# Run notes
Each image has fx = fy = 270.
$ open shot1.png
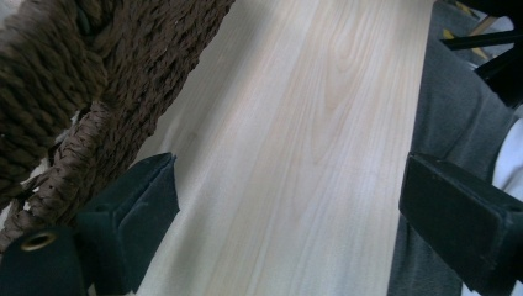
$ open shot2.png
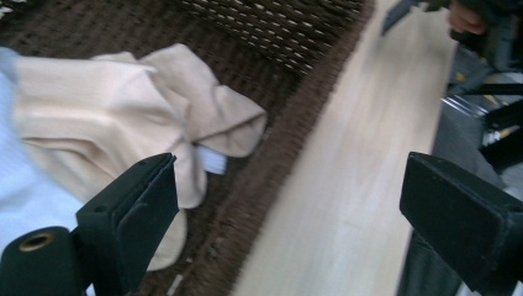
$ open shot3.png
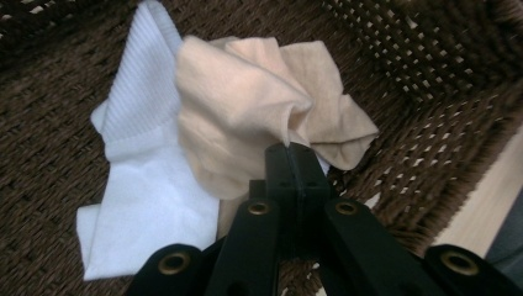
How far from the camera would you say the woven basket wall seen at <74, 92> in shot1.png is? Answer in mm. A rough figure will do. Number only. 67
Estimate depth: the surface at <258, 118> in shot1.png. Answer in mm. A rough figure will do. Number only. 181
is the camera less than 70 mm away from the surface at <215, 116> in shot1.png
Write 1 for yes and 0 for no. 0
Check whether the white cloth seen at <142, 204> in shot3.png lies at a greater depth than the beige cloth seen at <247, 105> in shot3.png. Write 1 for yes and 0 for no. 1
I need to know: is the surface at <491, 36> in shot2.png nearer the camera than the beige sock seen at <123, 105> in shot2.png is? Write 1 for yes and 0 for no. 0
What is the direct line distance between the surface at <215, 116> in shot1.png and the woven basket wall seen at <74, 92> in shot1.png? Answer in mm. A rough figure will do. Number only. 107
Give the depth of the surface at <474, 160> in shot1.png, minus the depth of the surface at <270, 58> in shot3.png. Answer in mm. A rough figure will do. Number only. 99
